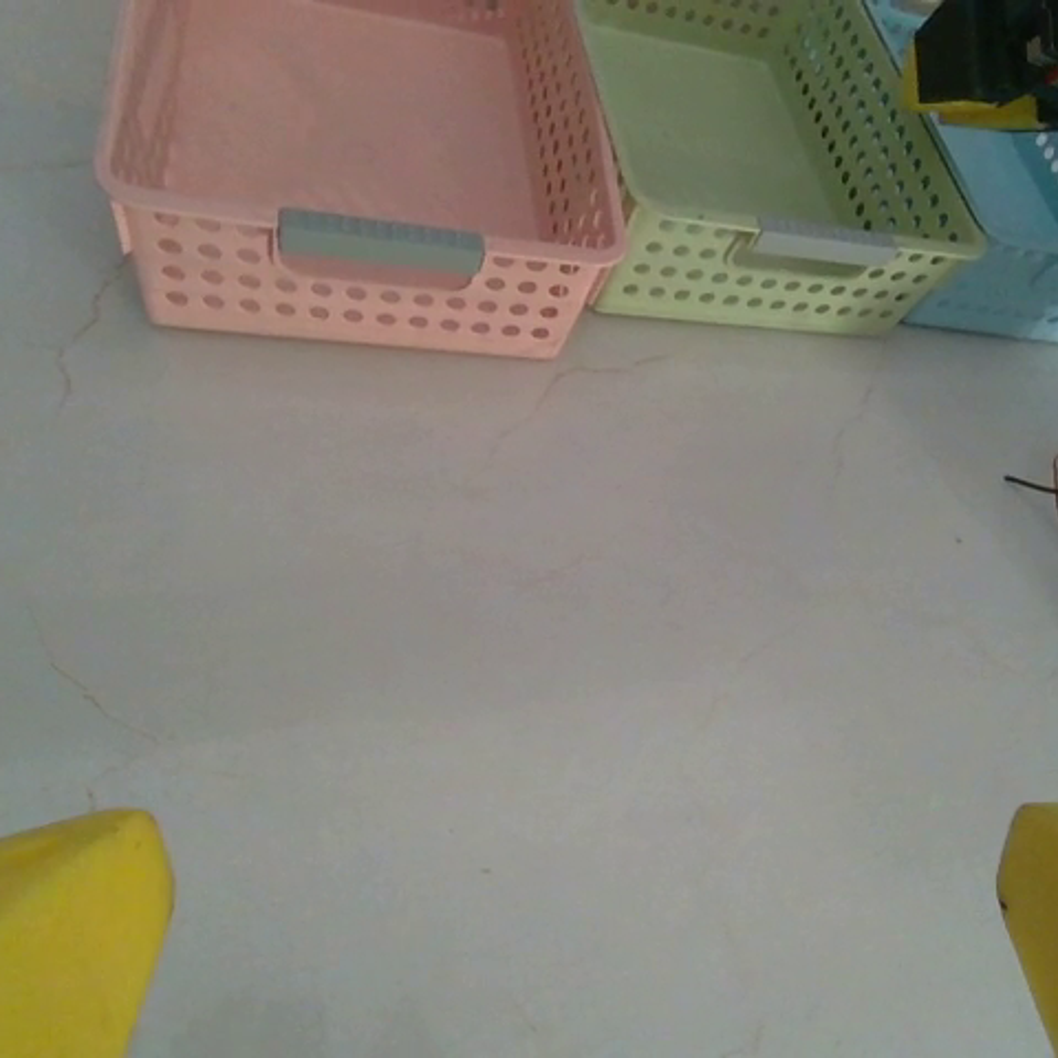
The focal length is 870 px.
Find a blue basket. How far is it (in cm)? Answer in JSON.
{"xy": [1045, 203], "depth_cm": 65.0}
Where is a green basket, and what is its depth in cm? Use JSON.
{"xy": [761, 111], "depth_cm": 60.0}
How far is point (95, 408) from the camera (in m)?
0.36
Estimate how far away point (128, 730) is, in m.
0.30
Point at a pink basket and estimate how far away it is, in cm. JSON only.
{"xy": [340, 170], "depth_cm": 45.6}
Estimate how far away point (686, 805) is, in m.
0.34
